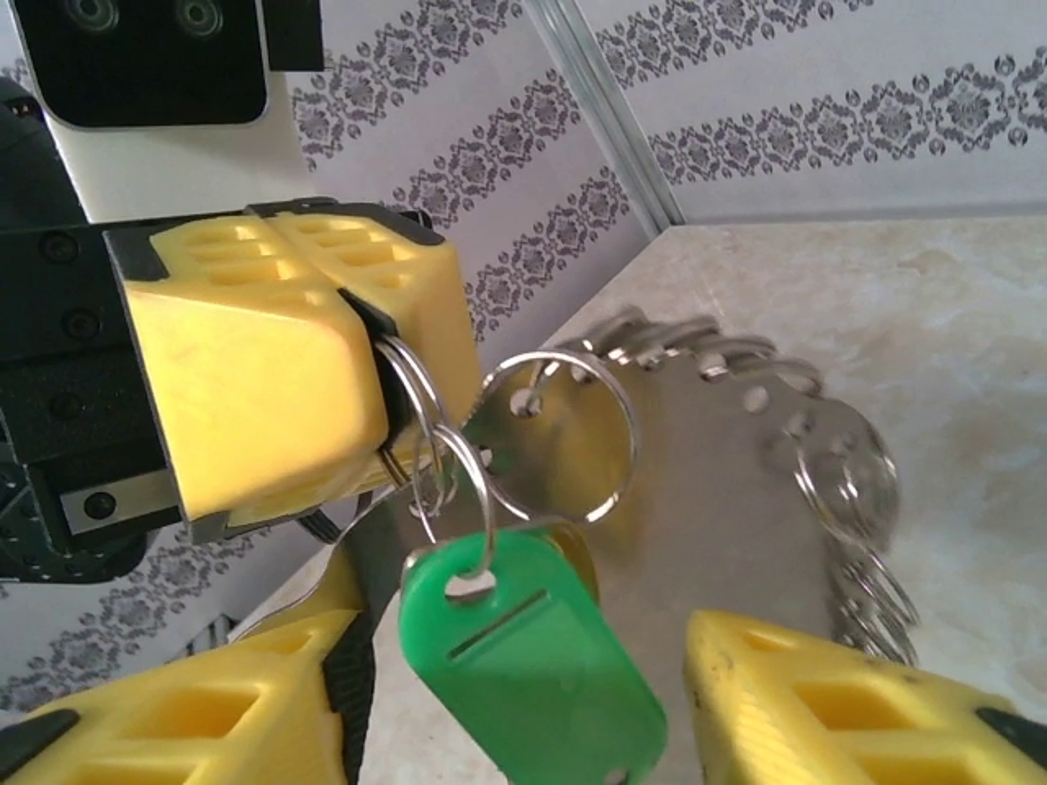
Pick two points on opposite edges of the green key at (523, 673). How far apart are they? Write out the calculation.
True span ≈ 2.3 cm
Opposite edges: (457, 718), (604, 621)
Span in pixels = √((604 − 457)² + (718 − 621)²) = 176 px
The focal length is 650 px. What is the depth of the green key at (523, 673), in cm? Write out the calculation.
Distance from the camera = focal length × true span ÷ span in pixels = 650 × 2.3 ÷ 176 = 8.5 cm
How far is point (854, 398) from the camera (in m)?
0.435
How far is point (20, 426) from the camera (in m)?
0.125
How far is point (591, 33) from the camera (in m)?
0.742
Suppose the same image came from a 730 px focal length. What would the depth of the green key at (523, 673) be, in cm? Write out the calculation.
Distance from the camera = focal length × true span ÷ span in pixels = 730 × 2.3 ÷ 176 = 9.5 cm
